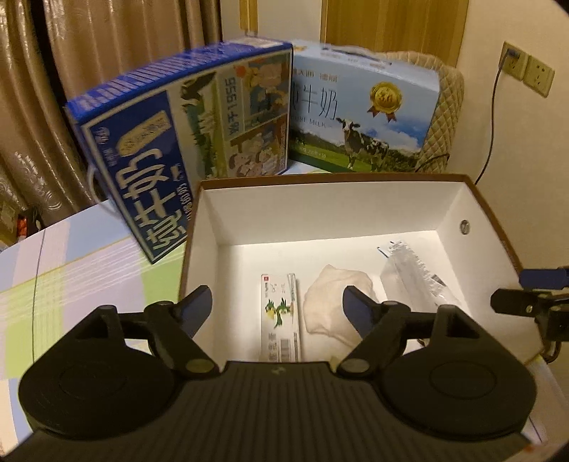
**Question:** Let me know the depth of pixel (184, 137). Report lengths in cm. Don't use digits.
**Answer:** Twenty-seven centimetres

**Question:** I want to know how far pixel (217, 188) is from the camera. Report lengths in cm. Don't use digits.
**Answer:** Twenty-eight centimetres

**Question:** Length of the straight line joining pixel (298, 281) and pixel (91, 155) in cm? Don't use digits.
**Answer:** Twenty-seven centimetres

